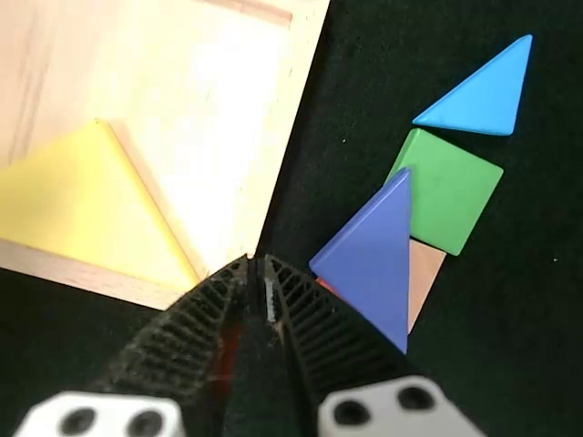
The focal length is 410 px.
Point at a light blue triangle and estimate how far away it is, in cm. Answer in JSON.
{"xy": [478, 91], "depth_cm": 14.4}
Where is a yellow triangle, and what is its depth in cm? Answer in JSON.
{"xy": [82, 199], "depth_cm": 15.0}
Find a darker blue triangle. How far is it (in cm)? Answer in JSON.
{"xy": [370, 259], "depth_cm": 15.1}
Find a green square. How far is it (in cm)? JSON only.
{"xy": [447, 188], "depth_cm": 15.2}
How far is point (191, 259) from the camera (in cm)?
15.5
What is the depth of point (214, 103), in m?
0.148
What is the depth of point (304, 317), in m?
0.104
